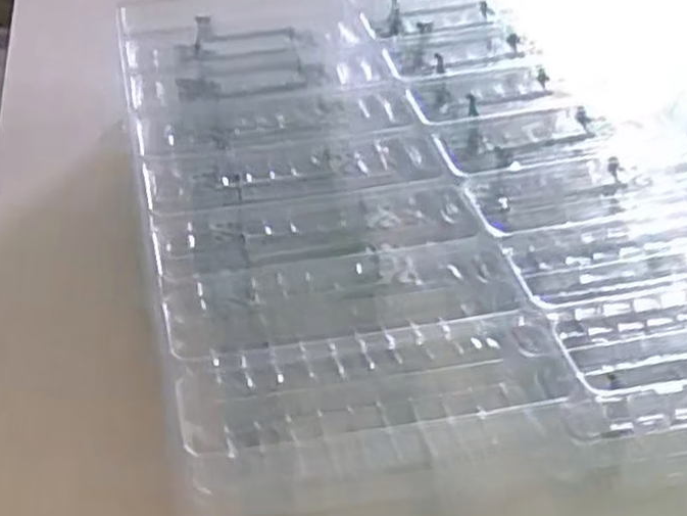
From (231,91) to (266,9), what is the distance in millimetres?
86

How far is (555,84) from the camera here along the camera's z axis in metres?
0.57

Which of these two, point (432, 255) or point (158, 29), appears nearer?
point (432, 255)

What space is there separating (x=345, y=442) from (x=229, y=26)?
0.37 m

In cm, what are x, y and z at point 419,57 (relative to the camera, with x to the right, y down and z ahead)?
(4.9, -13.7, 59.0)

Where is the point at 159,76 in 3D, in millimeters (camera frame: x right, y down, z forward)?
(-131, -129, 578)

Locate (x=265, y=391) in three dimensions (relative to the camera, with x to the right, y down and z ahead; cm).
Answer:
(-3.6, 6.2, 37.1)

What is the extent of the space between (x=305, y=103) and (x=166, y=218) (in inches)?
5.48

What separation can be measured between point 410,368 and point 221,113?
24.3 centimetres

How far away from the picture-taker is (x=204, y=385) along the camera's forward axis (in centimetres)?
36.6

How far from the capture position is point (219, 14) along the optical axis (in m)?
0.61

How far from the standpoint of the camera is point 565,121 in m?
0.53

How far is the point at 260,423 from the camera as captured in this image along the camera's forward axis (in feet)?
1.19

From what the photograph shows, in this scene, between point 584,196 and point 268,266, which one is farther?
point 584,196

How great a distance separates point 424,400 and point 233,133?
9.18 inches

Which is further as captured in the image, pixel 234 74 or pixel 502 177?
pixel 234 74

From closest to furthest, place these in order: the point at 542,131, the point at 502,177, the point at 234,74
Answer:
the point at 502,177 → the point at 542,131 → the point at 234,74

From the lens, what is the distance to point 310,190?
0.49 m

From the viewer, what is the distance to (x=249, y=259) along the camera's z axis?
0.45 meters

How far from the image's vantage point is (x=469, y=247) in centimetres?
43.0

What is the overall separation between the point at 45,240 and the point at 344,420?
28.9 centimetres

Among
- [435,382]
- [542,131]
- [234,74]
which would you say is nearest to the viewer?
[435,382]

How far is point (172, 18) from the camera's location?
0.61 metres
